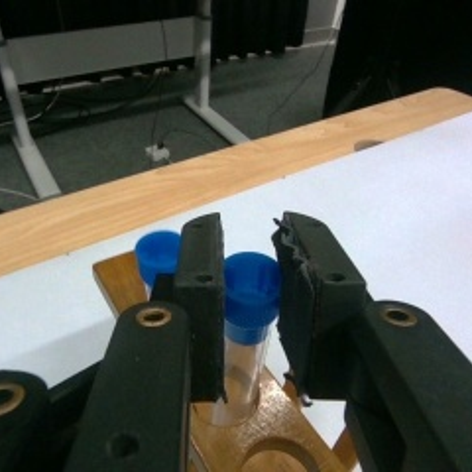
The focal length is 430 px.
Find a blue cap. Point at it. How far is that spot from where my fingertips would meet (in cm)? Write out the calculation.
Where the fingertips would meet: at (246, 265), depth ~ 11.4 cm
Blue cap: at (252, 270), depth ~ 9.8 cm
Ahead = object depth - fingertip depth = 9.8 - 11.4 = -1.6 cm
Right of the fingertips ~ 0.0 cm
Down from the fingertips ~ 0.0 cm
Straight-line distance = sqrt(ahead**2 + right**2 + down**2) = sqrt((-1.6)**2 + 0.0**2 + 0.0**2) = 1.6 cm
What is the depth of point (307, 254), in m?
0.085
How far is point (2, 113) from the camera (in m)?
1.800
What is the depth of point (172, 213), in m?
0.373
